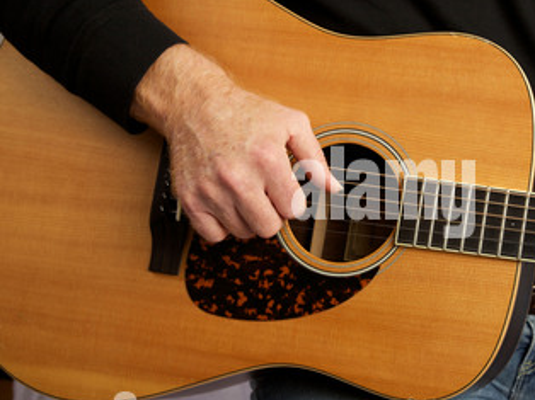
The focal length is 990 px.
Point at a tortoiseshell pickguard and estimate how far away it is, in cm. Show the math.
Pixel: (261, 281)
Endpoints: (186, 271), (362, 288)
Size in the image = sqrt((362 - 186)**2 + (288 - 271)**2) = 177 px
Actual size ~ 15.2 cm
Distance from the camera = focal length * actual size / size in the image = 990 * 15.2 / 177 = 85.0 cm
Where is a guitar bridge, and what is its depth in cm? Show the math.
Pixel: (166, 223)
Endpoints: (164, 143), (167, 274)
Size in the image = sqrt((167 - 164)**2 + (274 - 143)**2) = 131 px
Actual size ~ 11.4 cm
Distance from the camera = focal length * actual size / size in the image = 990 * 11.4 / 131 = 86.2 cm
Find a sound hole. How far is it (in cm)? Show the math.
Pixel: (350, 206)
Endpoints: (322, 259), (377, 154)
Size in the image = sqrt((377 - 322)**2 + (259 - 154)**2) = 119 px
Actual size ~ 10.5 cm
Distance from the camera = focal length * actual size / size in the image = 990 * 10.5 / 119 = 87.4 cm
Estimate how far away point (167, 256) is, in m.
0.855
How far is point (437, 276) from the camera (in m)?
0.833
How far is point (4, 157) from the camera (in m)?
0.871
